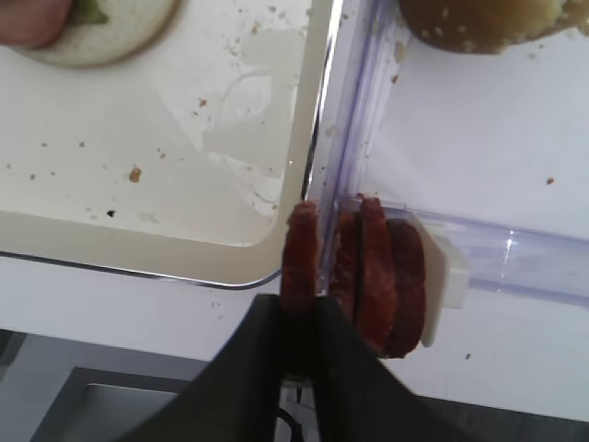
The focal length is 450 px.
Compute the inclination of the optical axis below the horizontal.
69 deg
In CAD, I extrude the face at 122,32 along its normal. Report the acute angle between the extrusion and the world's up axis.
12 deg
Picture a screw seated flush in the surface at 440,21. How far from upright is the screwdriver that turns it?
74 deg
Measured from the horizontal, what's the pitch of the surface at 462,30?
68 deg
